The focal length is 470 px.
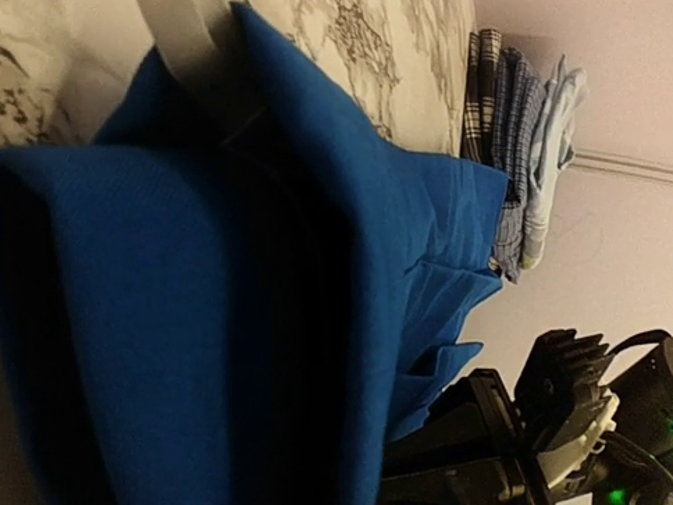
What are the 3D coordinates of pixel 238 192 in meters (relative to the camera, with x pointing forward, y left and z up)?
(0.068, 0.014, 0.009)

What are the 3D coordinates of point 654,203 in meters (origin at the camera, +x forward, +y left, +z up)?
(0.769, -0.619, 0.097)

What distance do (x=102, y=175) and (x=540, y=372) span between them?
0.177 m

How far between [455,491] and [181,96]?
190 millimetres

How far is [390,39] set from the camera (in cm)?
20.8

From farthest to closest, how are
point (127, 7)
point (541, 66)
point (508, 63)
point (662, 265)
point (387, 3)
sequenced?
point (662, 265) > point (541, 66) > point (508, 63) > point (387, 3) > point (127, 7)

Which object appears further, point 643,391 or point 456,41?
point 456,41

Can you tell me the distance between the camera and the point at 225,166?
6.9 cm

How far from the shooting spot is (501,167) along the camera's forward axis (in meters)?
0.482

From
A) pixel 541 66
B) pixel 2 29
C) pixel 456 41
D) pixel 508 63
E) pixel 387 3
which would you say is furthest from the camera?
pixel 541 66

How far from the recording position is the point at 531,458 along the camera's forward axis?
0.202 metres

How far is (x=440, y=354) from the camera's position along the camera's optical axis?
0.861 feet

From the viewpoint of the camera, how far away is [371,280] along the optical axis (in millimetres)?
70

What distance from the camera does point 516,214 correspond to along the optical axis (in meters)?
0.498

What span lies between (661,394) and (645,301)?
655mm

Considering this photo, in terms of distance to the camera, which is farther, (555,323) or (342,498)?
(555,323)

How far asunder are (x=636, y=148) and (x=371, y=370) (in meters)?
0.887

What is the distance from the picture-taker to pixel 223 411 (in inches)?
2.57

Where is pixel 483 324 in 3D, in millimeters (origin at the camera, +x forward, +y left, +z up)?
(812, -265, -129)

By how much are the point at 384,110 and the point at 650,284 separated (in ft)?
2.526

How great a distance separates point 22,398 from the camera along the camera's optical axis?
0.056 metres

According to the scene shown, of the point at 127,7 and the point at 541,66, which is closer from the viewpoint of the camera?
the point at 127,7

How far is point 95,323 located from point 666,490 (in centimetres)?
33.5
